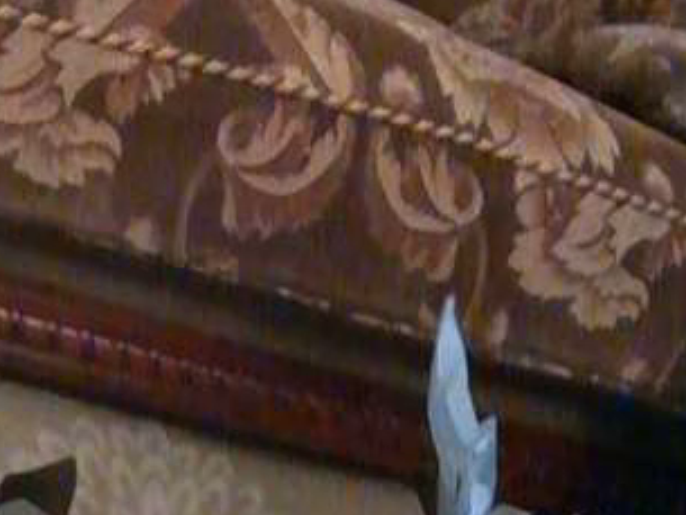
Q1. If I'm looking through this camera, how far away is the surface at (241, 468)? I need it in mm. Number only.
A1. 991

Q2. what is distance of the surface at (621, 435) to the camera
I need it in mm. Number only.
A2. 1091

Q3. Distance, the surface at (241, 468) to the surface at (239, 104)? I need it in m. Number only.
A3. 0.443

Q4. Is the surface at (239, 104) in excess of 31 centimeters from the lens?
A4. yes

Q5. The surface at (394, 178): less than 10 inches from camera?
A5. no

